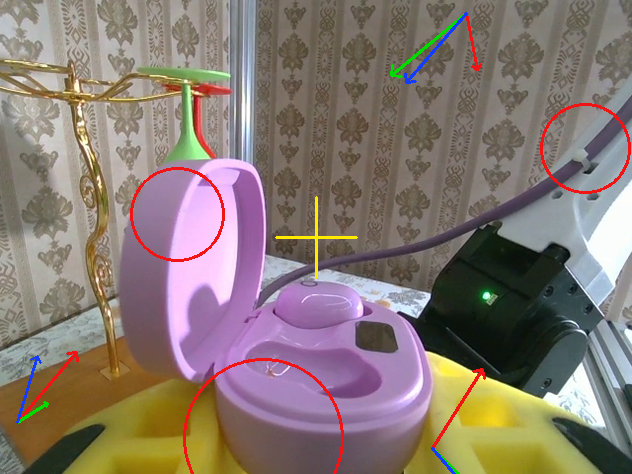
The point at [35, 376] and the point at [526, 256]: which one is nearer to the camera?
point at [526, 256]

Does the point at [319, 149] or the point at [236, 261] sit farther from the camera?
point at [319, 149]

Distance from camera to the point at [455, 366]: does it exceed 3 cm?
Yes

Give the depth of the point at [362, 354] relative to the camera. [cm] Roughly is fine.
7

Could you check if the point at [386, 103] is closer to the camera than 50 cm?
No

